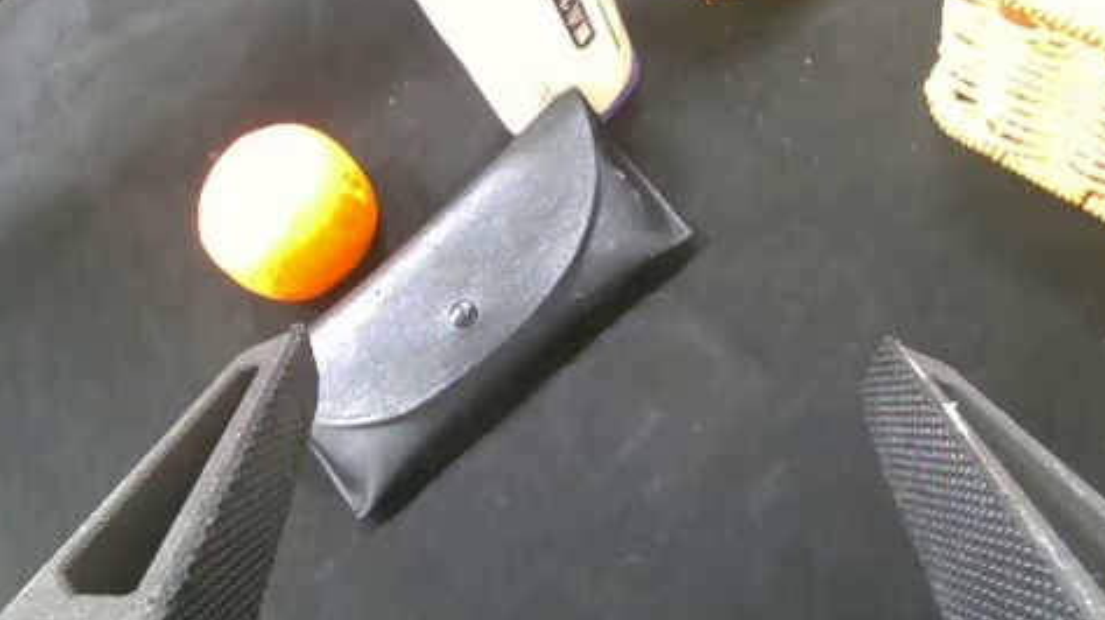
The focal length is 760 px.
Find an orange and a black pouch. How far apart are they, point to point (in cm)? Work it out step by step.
Orange: at (287, 206), depth: about 30.8 cm
Black pouch: at (546, 236), depth: about 26.6 cm
Gap in the image plane: about 10.7 cm
Depth gap = 30.8 - 26.6 = 4.2 cm
Distance = sqrt(gap in the image plane^2 + depth gap^2) = sqrt(10.7^2 + 4.2^2) = 11.5 cm
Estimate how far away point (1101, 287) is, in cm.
21.4
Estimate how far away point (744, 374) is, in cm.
24.9
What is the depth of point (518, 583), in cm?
25.5
